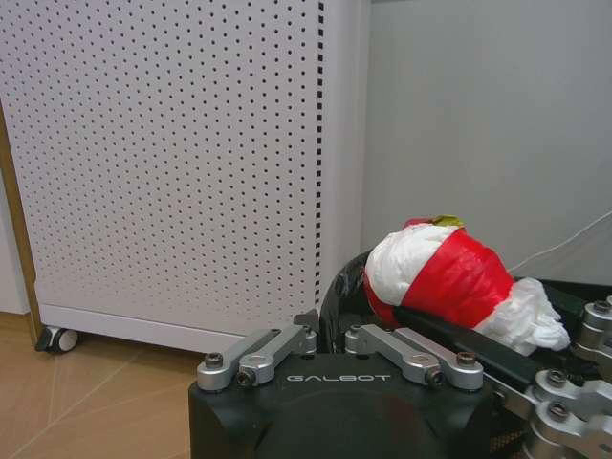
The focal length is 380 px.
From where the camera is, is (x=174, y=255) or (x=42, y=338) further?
(x=42, y=338)

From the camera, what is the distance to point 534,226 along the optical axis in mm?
867

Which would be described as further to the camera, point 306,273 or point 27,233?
point 27,233

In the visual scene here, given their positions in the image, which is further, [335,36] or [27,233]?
[27,233]

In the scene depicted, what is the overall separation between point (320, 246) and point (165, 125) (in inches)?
10.49

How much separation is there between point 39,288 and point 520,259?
101.1 cm

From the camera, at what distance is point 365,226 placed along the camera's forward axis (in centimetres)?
97.4

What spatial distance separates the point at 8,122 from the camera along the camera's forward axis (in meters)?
0.583

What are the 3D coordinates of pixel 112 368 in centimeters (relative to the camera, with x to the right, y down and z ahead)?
(-33.8, 23.4, 64.5)

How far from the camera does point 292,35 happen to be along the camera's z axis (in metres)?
0.438

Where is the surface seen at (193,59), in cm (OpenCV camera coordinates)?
(-14.5, -22.1, 47.5)

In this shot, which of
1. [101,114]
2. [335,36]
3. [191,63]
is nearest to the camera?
[335,36]

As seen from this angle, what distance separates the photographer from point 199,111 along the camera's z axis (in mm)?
492

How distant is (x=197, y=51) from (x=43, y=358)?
601 mm

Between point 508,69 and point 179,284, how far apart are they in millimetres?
792

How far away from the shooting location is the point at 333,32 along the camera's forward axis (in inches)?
17.15

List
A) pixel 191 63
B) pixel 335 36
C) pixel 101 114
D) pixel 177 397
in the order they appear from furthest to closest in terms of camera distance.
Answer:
pixel 177 397, pixel 101 114, pixel 191 63, pixel 335 36

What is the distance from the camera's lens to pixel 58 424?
0.524m

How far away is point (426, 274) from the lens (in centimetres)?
14.9

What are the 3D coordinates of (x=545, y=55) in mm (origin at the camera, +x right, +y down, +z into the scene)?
(495, -369, 776)

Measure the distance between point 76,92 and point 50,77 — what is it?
0.048 m

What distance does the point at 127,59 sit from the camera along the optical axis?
0.500m

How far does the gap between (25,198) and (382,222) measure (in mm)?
741
